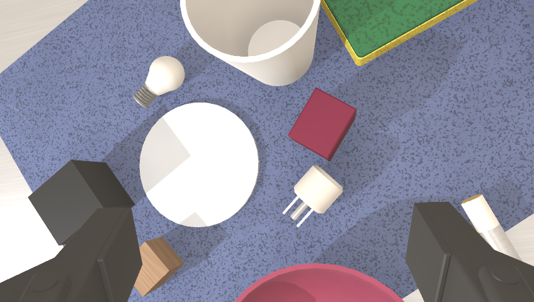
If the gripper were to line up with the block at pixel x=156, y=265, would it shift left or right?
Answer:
left
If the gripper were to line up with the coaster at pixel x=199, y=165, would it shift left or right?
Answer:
left
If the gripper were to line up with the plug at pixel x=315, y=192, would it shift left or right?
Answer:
right
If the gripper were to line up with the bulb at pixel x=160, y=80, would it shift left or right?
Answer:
left
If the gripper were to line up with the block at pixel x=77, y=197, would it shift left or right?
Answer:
left
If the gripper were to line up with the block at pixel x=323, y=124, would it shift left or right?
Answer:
right
